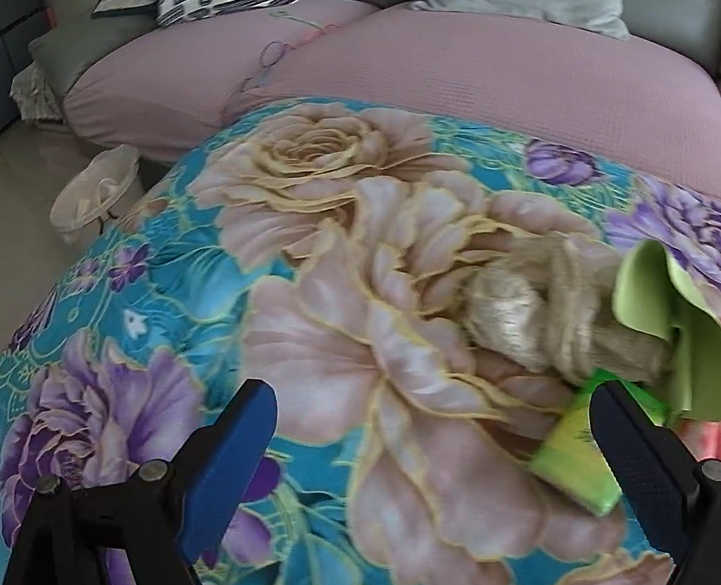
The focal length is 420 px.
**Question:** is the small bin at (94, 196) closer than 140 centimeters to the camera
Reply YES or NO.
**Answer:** YES

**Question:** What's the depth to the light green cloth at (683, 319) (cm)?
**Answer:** It's roughly 16.3 centimeters from the lens.

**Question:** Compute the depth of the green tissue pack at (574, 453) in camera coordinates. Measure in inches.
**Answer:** The green tissue pack at (574, 453) sits about 6.5 inches away.

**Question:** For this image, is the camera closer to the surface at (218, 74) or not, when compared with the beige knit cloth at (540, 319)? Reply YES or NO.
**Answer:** NO

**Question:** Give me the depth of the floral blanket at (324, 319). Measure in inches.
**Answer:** Close to 9.9 inches.

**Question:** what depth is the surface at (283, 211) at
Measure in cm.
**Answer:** The depth is 31.2 centimeters.

